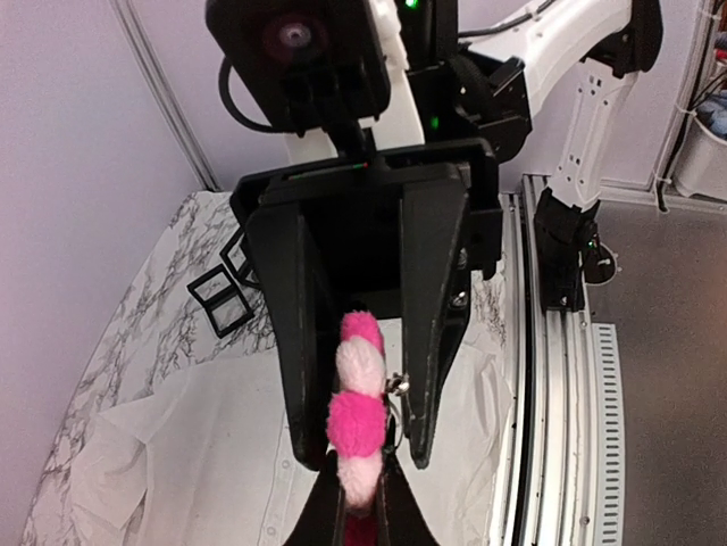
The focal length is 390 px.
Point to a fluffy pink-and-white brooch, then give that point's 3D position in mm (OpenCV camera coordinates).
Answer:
[357,414], at (-1, 31, 79)

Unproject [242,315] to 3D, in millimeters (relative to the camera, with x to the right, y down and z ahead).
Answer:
(-189, 77, 600)

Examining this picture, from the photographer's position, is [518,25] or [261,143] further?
[261,143]

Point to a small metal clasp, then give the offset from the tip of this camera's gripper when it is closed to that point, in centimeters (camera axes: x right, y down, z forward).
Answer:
(395, 386), offset (0.8, -2.4, -0.2)

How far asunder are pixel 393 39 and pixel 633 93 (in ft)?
2.159

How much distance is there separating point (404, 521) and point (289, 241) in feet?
0.276

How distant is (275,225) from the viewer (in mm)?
122

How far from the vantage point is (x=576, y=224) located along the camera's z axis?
46.0cm

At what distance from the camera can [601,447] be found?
38.6cm

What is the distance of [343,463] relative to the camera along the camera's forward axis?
0.074 meters

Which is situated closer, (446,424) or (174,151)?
(446,424)

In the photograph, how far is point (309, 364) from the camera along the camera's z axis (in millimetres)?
102

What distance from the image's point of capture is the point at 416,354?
0.095m

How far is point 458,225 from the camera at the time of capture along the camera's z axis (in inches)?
4.23

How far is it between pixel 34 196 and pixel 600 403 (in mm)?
905

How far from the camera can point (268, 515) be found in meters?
0.392

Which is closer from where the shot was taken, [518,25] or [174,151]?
[518,25]

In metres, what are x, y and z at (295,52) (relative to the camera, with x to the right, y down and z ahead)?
(-0.015, -0.049, 0.079)

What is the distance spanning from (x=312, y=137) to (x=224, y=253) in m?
0.500
